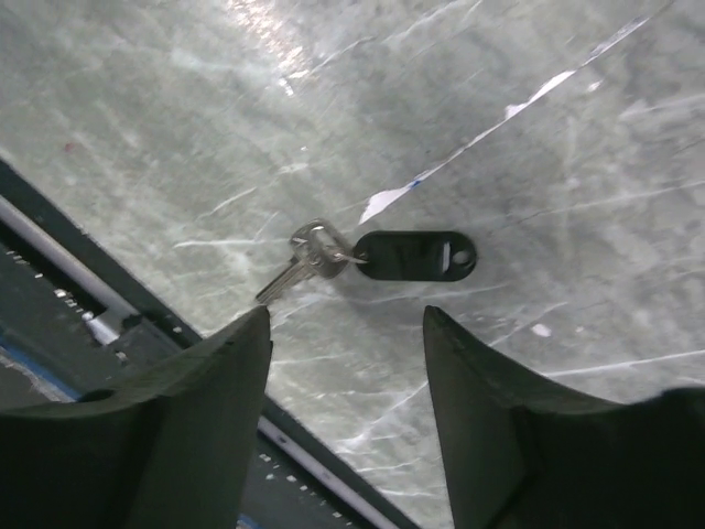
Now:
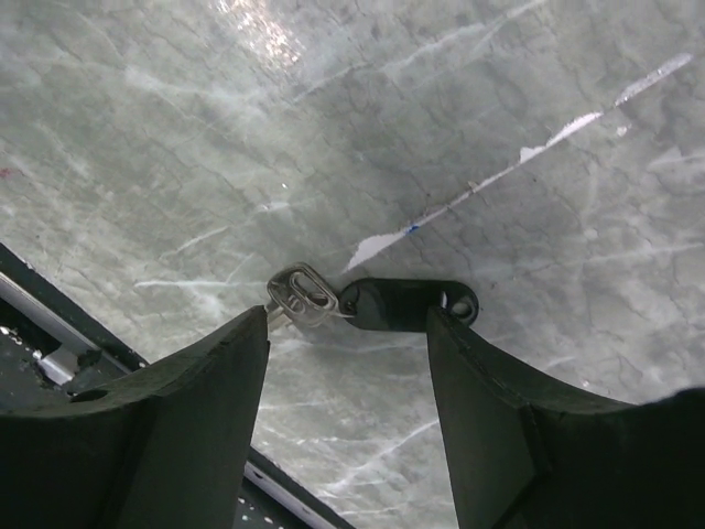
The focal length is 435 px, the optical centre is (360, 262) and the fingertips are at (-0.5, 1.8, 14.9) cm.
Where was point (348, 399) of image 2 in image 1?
[363, 351]
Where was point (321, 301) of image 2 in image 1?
[337, 254]
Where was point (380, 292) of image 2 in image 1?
[389, 245]
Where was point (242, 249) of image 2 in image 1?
[268, 208]
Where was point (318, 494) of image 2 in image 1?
[338, 450]
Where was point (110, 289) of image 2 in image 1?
[153, 250]
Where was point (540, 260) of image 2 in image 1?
[530, 209]
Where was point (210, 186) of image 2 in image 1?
[241, 151]
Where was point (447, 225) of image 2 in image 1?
[446, 179]
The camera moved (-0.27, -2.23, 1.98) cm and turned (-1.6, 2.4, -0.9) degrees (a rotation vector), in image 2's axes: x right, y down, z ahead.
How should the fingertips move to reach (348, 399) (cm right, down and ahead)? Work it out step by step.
Match in image 1: (363, 351)
Lens distortion: small
Without the rotation = (363, 351) rotated by (1.6, -2.4, 0.9) degrees = (344, 338)
Shift in y = 338 - 399 = -61 px
Pixels from centre = 338 - 262 = 76 px
Depth = (focal length · move down - pixels from centre · move ahead) / shift = (435 · (-2.23) - 76 · 1.98) / (-61) = (-970.05 - 150.48) / (-61) = -1120.53 / (-61) = 18.4 cm
Right of the camera = (x - centre x) · depth / focal length = (348 - 360) · 18.4 / 435 = -0.5 cm
Down from the camera = (y - centre y) · depth / focal length = (399 - 262) · 18.4 / 435 = 5.8 cm
Offset = (right, down, depth) - fingertips = (-0.5, 5.8, 18.4) - (-0.5, 1.8, 14.9) = (0.0, 4.0, 3.5) cm
Between the fingers? no
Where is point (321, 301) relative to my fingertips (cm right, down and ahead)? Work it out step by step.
Match in image 1: (337, 254)
Lens distortion: small
Without the rotation = (337, 254) rotated by (1.6, -2.4, 0.9) degrees = (319, 241)
Shift in y = 241 - 301 = -60 px
Pixels from centre = 241 - 262 = -21 px
Depth = (focal length · move down - pixels from centre · move ahead) / shift = (435 · (-2.23) - (-21) · 1.98) / (-60) = (-970.05 - (-41.58)) / (-60) = -928.47 / (-60) = 15.5 cm
Right of the camera = (x - centre x) · depth / focal length = (321 - 360) · 15.5 / 435 = -1.4 cm
Down from the camera = (y - centre y) · depth / focal length = (301 - 262) · 15.5 / 435 = 1.4 cm
Offset = (right, down, depth) - fingertips = (-1.4, 1.4, 15.5) - (-0.5, 1.8, 14.9) = (-0.9, -0.4, 0.6) cm
Between the fingers? maybe
